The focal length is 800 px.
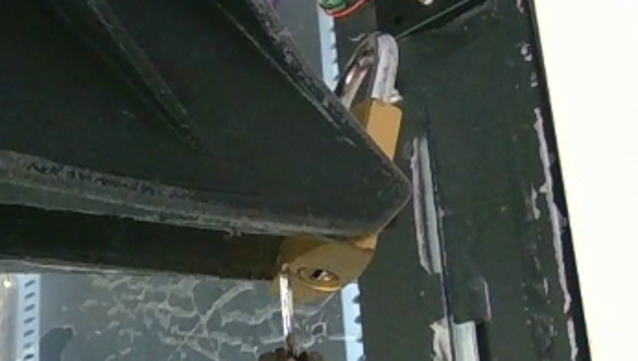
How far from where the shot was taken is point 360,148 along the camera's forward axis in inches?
5.46

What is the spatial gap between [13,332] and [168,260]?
0.58 metres

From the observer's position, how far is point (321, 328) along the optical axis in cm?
43.2

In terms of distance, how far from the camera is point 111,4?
5.00 inches

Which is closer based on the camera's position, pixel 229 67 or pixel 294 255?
pixel 229 67

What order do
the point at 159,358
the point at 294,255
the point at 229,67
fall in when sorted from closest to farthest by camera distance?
the point at 229,67 < the point at 294,255 < the point at 159,358

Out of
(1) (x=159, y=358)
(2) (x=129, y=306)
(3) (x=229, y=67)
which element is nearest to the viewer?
(3) (x=229, y=67)

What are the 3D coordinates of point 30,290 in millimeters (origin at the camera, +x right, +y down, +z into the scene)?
(-249, 95, 675)

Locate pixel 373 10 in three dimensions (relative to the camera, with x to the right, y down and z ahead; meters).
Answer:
(0.030, -0.093, 0.455)

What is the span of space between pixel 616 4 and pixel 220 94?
0.918 ft

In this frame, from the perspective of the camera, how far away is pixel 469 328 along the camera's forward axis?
37.1 cm

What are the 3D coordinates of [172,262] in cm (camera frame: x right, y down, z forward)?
(-3.0, 1.7, 16.2)

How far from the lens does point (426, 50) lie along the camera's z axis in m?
0.43

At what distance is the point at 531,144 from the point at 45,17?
0.29 meters

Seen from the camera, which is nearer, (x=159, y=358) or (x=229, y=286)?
(x=229, y=286)

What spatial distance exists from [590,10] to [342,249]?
0.27 meters

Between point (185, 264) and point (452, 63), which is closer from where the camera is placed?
point (185, 264)

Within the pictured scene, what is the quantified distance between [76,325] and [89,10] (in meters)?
0.54

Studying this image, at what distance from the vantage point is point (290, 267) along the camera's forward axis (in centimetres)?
15.6

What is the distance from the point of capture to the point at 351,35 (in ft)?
1.52

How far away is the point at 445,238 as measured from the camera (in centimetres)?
39.2

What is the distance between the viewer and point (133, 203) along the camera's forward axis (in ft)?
0.39

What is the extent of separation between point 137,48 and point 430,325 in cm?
28.9
